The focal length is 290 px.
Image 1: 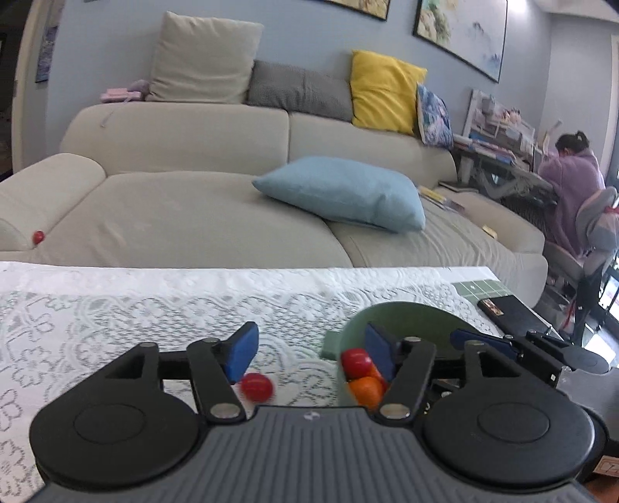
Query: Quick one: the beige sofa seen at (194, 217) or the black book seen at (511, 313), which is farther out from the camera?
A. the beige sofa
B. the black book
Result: A.
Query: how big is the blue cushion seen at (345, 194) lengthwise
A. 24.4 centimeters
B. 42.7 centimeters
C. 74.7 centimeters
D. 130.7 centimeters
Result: B.
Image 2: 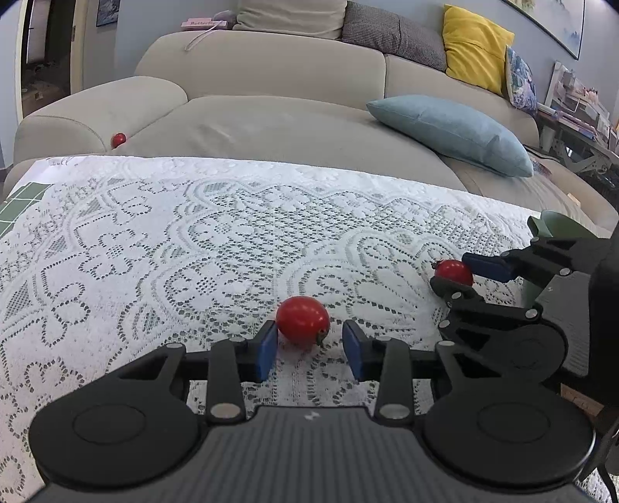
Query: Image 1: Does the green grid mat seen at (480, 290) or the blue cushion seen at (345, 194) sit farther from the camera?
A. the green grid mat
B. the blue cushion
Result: B.
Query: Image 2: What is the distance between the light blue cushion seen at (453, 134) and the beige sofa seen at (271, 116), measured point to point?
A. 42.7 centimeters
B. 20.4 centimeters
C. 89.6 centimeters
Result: A.
